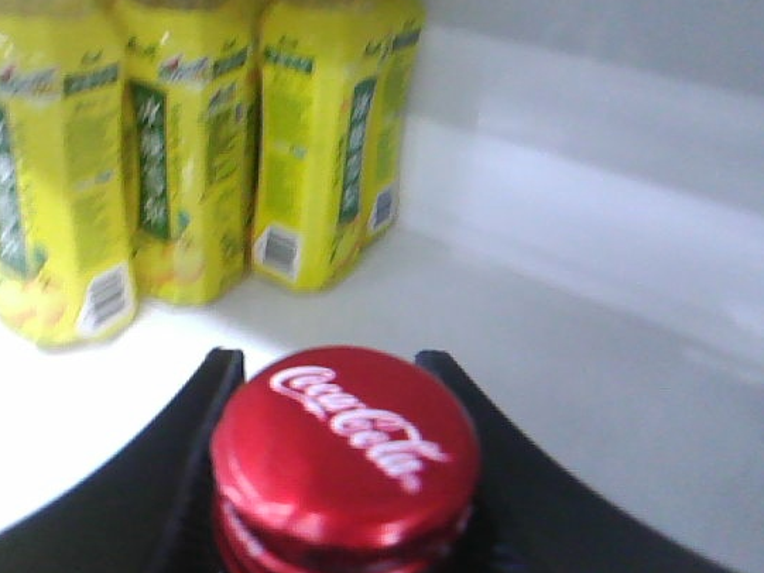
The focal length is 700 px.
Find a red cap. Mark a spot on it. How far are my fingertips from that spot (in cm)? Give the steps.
Where the fingertips would meet: pixel (331, 401), depth ≈ 12.0 cm
Red cap: pixel (346, 452), depth ≈ 7.8 cm
Forward = object depth - fingertip depth = 7.8 - 12.0 = -4.2 cm
Right of the fingertips ≈ 0.2 cm
Down from the fingertips ≈ -0.5 cm
Straight-line distance = √(forward² + right² + down²) = √((-4.2)² + 0.2² + (-0.5)²) = 4.2 cm
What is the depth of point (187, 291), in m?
0.394
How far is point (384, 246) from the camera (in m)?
0.488
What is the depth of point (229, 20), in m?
0.340
